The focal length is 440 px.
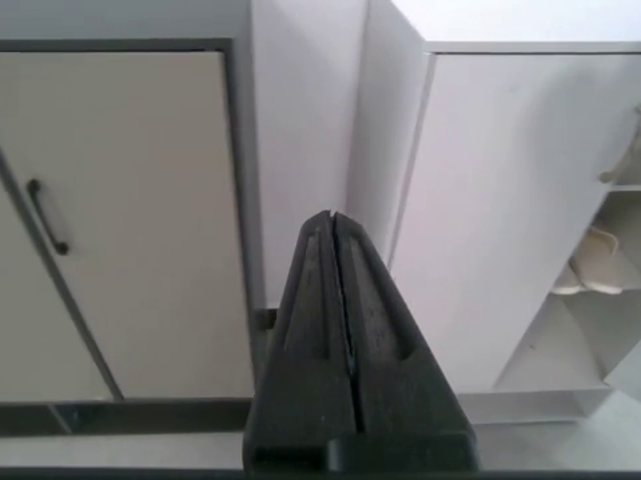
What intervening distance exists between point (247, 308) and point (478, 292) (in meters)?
0.33

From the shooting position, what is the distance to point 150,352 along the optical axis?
660mm

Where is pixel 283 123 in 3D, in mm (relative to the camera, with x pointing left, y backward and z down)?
(62, -722, -195)

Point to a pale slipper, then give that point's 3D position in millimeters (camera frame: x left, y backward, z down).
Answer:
(598, 260), at (-474, -758, 36)

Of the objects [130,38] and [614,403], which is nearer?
[130,38]

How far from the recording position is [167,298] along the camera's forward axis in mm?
582

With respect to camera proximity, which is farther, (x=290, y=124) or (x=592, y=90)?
(x=290, y=124)

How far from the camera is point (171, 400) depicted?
76.1cm

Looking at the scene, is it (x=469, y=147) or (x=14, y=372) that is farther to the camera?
(x=14, y=372)

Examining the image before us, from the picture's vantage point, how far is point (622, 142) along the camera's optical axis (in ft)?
1.57

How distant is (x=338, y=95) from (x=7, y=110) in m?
0.46

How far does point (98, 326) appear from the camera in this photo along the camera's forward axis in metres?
0.61

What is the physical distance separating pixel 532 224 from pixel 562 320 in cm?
50.0

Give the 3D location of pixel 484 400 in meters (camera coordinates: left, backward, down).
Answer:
(-0.334, -0.898, 0.331)

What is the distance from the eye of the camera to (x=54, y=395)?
71.6 cm

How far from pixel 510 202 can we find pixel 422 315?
21.3 cm

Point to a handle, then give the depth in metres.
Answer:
(637, 134), 0.472 metres

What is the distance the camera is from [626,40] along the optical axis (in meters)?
0.41

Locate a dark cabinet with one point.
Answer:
(71,200)

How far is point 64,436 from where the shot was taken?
0.82 meters

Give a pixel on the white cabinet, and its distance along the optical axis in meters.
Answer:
(512, 200), 0.517 meters
